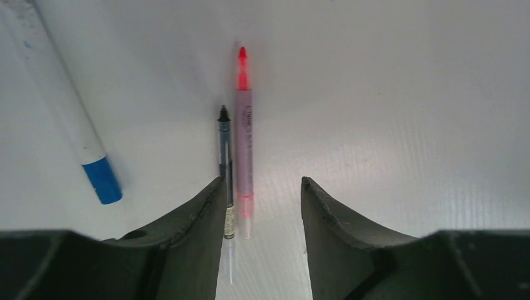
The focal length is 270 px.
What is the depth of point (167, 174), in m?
0.197
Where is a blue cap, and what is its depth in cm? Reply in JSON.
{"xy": [98, 170], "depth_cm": 18.0}
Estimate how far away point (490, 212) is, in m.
0.228
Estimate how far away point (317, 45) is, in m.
0.171
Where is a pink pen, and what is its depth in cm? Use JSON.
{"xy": [244, 98], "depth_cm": 17.4}
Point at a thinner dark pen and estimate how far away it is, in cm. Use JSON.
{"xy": [225, 148], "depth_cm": 18.8}
